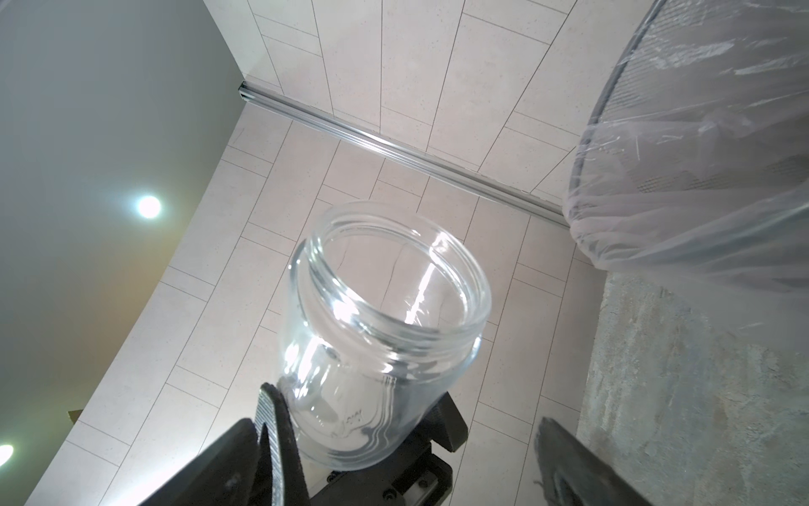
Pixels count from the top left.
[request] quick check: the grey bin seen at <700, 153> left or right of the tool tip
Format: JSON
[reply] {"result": "right"}
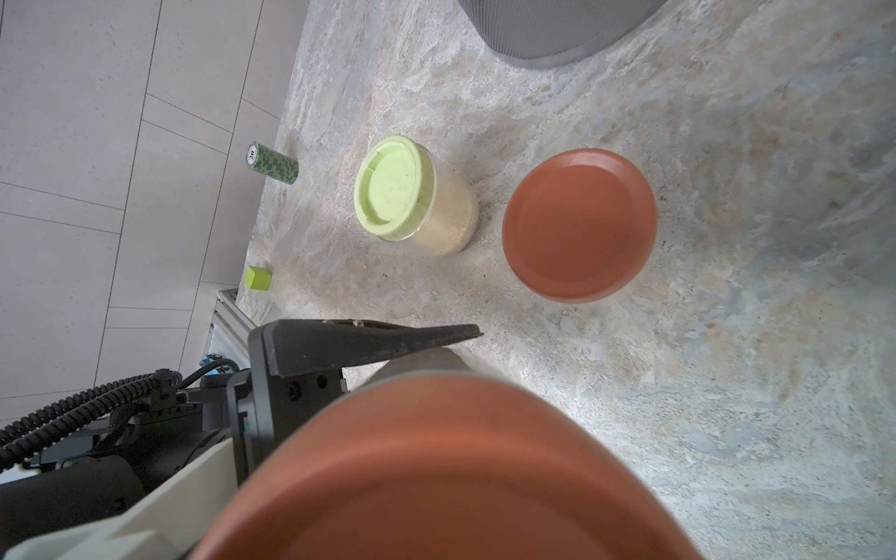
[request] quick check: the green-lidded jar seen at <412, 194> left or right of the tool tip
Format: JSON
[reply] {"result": "left"}
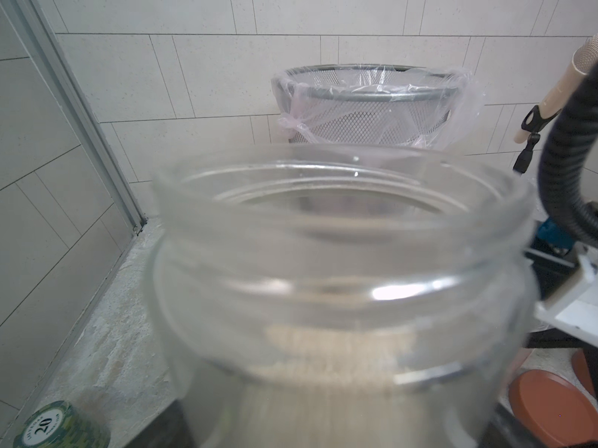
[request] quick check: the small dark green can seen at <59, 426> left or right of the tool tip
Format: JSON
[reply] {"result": "left"}
